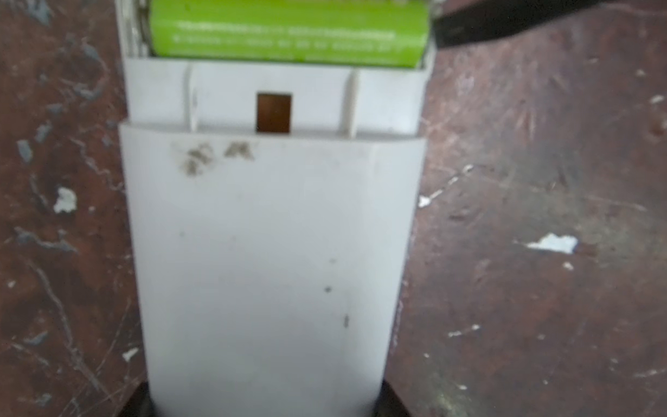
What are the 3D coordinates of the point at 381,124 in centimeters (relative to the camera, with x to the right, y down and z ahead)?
(0.8, -1.3, 6.4)

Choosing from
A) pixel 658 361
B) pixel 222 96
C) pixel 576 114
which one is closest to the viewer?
pixel 222 96

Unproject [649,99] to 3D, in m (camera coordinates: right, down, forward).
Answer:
(0.063, -0.021, 0.086)

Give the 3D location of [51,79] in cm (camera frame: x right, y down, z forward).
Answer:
(-5.7, -2.4, 6.4)

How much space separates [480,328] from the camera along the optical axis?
10.3 centimetres

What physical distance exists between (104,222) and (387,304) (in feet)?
0.21

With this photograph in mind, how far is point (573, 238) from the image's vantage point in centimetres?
9.7

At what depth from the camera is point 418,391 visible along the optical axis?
109 mm

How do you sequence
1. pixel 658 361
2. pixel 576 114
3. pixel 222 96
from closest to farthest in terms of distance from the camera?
pixel 222 96 < pixel 576 114 < pixel 658 361

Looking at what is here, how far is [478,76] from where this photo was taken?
0.257 ft

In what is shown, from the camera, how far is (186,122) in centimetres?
5.7

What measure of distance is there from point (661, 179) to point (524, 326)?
0.04 m

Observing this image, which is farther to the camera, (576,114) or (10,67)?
(576,114)

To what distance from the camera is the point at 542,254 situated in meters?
0.10

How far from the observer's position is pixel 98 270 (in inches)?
3.18

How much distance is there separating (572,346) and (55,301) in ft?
0.44

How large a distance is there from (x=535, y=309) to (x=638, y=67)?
55mm

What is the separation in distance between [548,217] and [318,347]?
2.34 inches

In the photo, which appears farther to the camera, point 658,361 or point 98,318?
point 658,361

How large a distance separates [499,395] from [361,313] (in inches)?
2.45

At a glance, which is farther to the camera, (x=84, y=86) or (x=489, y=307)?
(x=489, y=307)

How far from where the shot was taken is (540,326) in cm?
10.6

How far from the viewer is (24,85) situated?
63 mm
